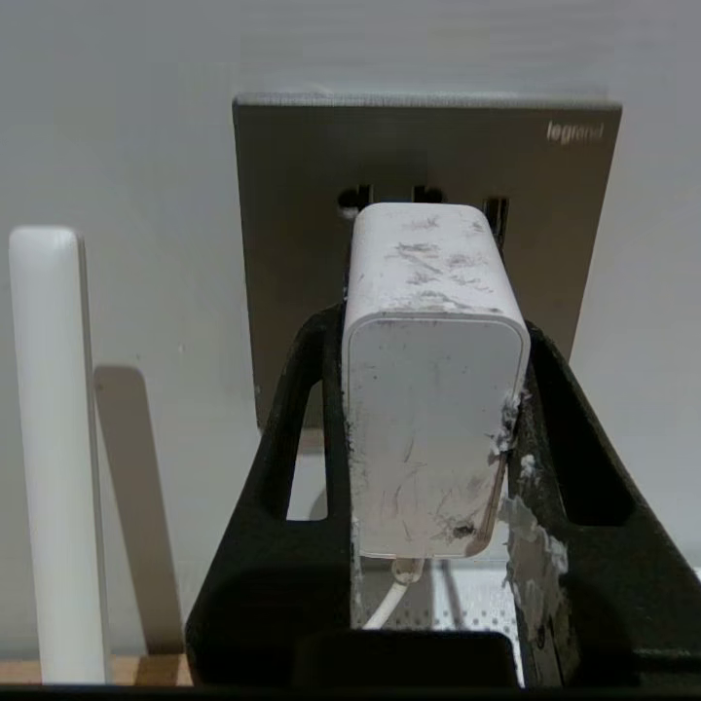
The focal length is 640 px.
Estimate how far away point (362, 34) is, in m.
0.134
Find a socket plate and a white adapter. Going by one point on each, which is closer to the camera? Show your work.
Socket plate: at (518, 149), depth ≈ 13.9 cm
White adapter: at (436, 337), depth ≈ 10.1 cm
Compare the depths: 10.1 < 13.9
Closer: white adapter
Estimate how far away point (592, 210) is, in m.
0.147
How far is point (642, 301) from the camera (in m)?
0.169
